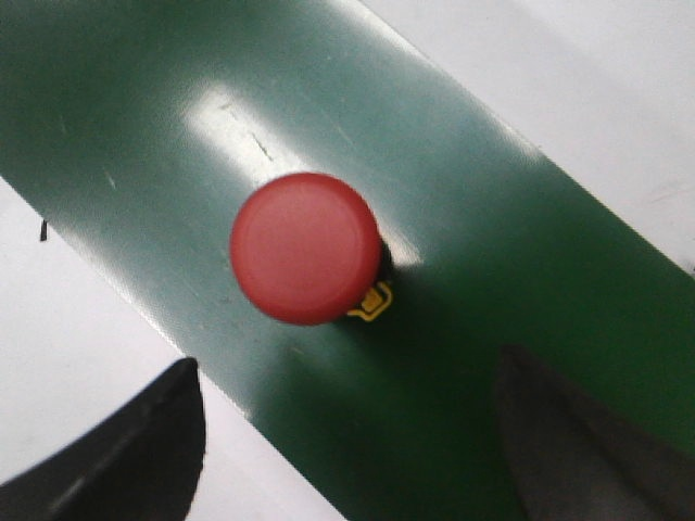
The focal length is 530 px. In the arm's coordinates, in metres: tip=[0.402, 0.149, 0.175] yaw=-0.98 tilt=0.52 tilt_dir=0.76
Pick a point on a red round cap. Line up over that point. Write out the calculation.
Red round cap: pixel (305, 241)
Where the gripper would land: (373, 367)
Gap right in the picture ≈ -0.008 m
Gap up in the picture ≈ 0.033 m
Picture right, in the arm's axes = (cos(yaw), sin(yaw)) = (cos(-0.98), sin(-0.98)) = (0.557, -0.830)
Picture up, in the arm's axes = (-sin(yaw), cos(yaw)) = (0.830, 0.557)
Move = gap right * picture right + gap up * picture up = -0.008 * (0.557, -0.830) + 0.033 * (0.830, 0.557) = (0.023, 0.025) m
Goal = tip + move = (0.402, 0.149) + (0.023, 0.025) = (0.425, 0.174) m
Distance to move = sqrt(0.023^2 + 0.025^2) = 0.034 m
Already lined up (within 0.02 m)? 0.034 >= 0.02, so no
